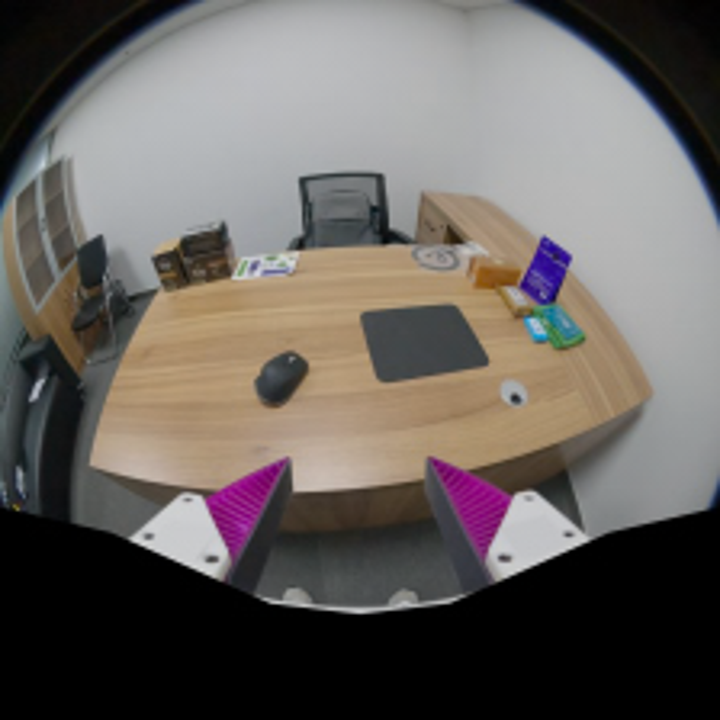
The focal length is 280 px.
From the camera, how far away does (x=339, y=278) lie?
77.0cm

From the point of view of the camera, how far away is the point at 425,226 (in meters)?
1.473

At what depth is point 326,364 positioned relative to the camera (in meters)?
0.562

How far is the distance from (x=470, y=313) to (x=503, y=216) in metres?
1.027

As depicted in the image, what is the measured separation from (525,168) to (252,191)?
67.92 inches

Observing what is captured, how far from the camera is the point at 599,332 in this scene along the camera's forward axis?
2.197 feet

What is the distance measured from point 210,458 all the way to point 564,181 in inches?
62.58

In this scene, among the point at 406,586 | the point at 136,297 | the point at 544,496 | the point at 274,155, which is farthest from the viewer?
the point at 136,297

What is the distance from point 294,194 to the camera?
65.25 inches

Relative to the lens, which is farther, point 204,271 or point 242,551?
point 204,271

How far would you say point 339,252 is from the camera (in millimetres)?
873

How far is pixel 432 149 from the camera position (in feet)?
4.853

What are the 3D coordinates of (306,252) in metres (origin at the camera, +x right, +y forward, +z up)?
(-0.176, 0.873, 0.351)

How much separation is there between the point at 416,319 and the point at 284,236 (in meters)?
1.622

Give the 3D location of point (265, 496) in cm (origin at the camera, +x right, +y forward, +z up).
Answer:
(-4.4, 11.5, -6.4)

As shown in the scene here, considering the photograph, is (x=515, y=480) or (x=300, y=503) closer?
(x=300, y=503)

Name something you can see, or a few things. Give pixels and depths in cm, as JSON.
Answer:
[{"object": "wooden table", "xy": [226, 413], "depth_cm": 48.0}, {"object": "black office chair", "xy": [339, 216], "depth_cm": 116.4}, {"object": "black mouse", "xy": [284, 377], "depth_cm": 49.2}, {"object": "purple box", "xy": [544, 265], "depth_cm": 67.7}]

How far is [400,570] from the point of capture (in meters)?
0.867
